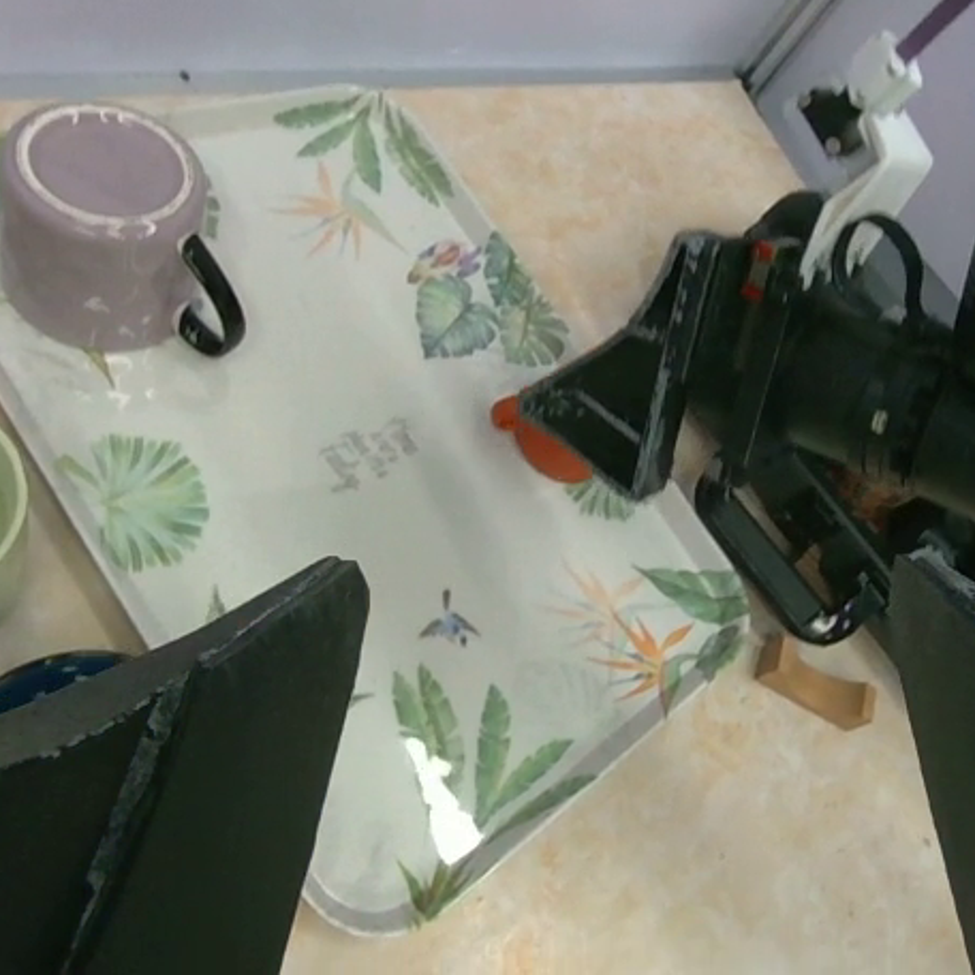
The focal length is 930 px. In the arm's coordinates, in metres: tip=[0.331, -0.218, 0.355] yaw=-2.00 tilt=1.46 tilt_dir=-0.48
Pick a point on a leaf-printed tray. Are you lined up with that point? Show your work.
Leaf-printed tray: pixel (272, 456)
Spot straight below the gripper: (266, 878)
Offset right in the picture ≈ -0.040 m
Offset up in the picture ≈ 0.198 m
Picture right, in the arm's axes = (cos(yaw), sin(yaw)) = (cos(-2.00), sin(-2.00)) = (-0.416, -0.909)
Picture up, in the arm's axes = (-sin(yaw), cos(yaw)) = (0.909, -0.416)
Move = offset right × picture right + offset up × picture up = -0.040 × (-0.416, -0.909) + 0.198 × (0.909, -0.416) = (0.197, -0.046) m
Goal = tip + move = (0.331, -0.218) + (0.197, -0.046) = (0.528, -0.264) m
Distance to move = √(0.197² + (-0.046)²) = 0.202 m
Lined up (within 0.02 m)? 0.202 ≥ 0.02, so no
